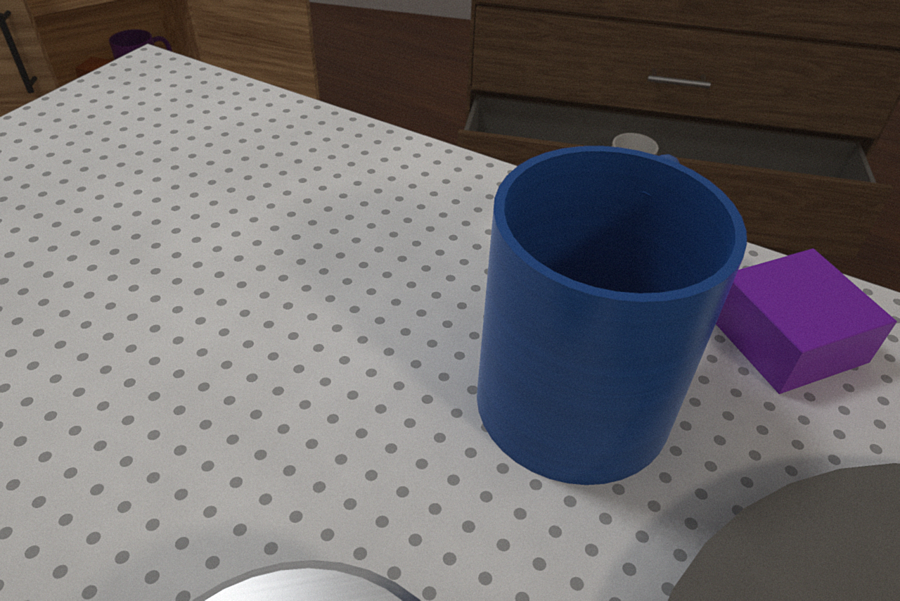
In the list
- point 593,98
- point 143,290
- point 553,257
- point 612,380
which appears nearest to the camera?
point 612,380

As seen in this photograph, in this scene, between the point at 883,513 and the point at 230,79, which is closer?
the point at 883,513

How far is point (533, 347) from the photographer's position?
0.200 m

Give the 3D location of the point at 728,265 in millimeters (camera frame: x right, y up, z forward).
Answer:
(72, 9, 186)

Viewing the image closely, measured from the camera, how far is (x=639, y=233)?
0.786ft

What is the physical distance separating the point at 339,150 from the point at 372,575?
0.244 metres

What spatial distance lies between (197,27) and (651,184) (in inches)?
57.53

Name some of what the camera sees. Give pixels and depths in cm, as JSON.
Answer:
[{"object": "mug", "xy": [587, 345], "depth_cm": 18.9}]

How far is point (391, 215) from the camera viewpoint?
1.092 feet

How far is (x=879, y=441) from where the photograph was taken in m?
0.250

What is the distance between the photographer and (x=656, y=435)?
22.6 centimetres

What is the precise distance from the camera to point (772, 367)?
0.263 meters

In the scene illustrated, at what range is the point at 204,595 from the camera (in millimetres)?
173

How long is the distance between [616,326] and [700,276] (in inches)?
2.18

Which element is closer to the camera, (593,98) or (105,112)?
(105,112)

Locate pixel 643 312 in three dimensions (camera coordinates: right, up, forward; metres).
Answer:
(0.048, -0.003, 0.178)

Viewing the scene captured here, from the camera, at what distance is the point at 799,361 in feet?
0.823

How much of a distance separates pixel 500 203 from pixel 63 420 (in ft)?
0.552
